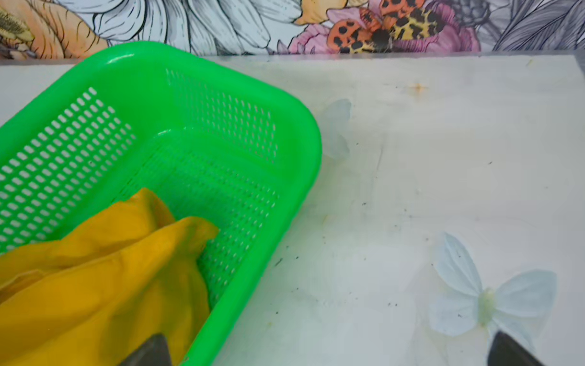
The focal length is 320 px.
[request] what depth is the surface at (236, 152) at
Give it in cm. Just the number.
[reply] 36.7
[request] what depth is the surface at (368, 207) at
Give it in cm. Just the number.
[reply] 32.1
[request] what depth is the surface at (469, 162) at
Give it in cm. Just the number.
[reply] 32.2
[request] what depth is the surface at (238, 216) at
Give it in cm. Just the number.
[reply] 33.8
